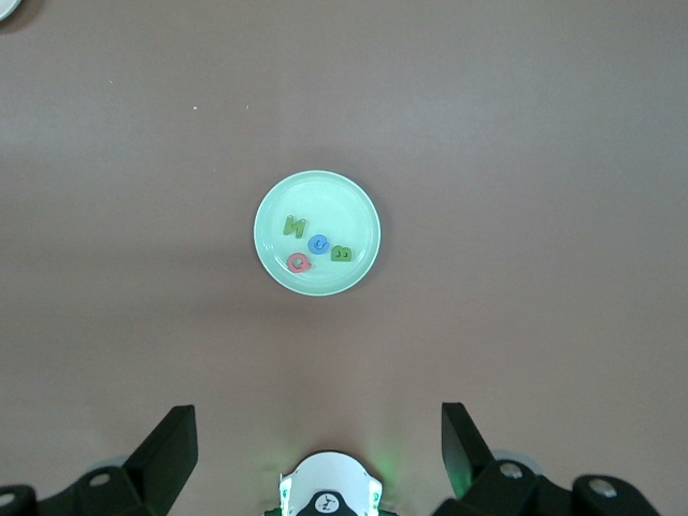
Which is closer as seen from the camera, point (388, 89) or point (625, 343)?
point (388, 89)

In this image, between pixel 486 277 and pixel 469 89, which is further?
pixel 486 277

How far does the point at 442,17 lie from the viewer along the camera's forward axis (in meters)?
0.611

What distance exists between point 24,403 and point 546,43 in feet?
3.512

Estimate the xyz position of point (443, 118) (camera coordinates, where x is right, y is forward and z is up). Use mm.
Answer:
(150, 640, 217)

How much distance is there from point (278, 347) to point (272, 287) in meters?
0.108

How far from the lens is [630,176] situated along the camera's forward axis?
65.1 centimetres

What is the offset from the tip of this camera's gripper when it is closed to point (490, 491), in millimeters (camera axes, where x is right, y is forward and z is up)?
(45, -67, 5)

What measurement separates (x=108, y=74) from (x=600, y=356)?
0.928 metres

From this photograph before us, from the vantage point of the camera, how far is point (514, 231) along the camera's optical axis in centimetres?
67.2

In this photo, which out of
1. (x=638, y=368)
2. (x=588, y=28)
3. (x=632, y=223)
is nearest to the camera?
(x=588, y=28)

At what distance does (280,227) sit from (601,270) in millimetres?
533

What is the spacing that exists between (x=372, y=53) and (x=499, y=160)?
0.255m

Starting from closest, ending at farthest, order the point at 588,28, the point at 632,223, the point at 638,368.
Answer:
the point at 588,28 < the point at 632,223 < the point at 638,368

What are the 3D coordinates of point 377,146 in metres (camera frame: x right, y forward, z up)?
(0.049, 0.650, 0.177)

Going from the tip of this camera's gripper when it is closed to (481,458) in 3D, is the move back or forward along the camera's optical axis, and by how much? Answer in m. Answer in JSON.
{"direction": "back", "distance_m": 0.050}

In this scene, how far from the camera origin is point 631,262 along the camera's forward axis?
0.678 m

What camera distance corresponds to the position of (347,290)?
697mm

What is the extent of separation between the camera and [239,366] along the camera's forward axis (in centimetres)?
72.8

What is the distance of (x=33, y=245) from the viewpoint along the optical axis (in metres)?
0.693

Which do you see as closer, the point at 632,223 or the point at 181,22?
the point at 181,22

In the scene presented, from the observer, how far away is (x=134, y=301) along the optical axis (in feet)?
2.324

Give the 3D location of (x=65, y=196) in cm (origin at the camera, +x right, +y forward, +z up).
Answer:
(-46.1, 67.5, 10.4)

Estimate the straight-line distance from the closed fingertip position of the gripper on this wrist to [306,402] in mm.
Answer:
610

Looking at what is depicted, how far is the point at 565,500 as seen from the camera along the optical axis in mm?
99

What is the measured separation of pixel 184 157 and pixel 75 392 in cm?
47.3

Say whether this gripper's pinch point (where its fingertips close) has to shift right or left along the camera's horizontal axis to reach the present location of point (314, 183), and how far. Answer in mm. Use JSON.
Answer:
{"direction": "left", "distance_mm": 39}
